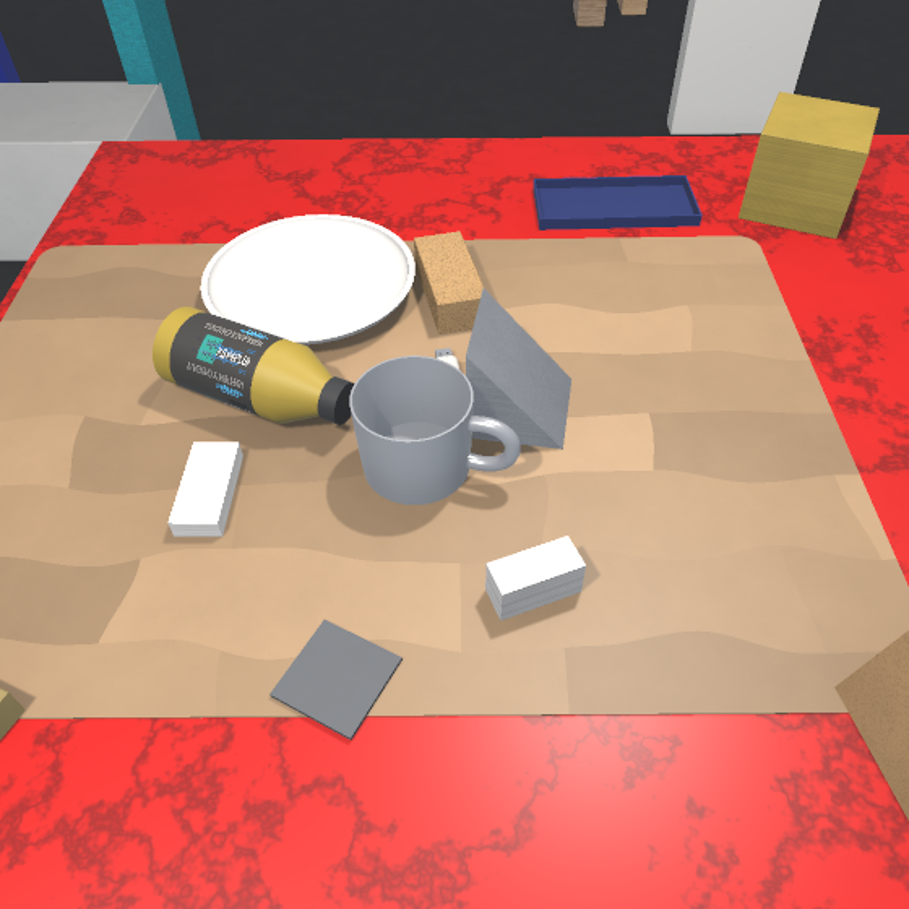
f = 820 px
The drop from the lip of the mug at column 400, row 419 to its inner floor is 6 centimeters.
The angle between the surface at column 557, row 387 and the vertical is 42 deg.
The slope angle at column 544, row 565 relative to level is 0 deg.
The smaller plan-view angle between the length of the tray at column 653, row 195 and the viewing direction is 90 deg.
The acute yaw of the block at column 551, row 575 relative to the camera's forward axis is 70 deg.
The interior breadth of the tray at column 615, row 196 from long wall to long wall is 7 centimeters.
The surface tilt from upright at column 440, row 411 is 3 deg.
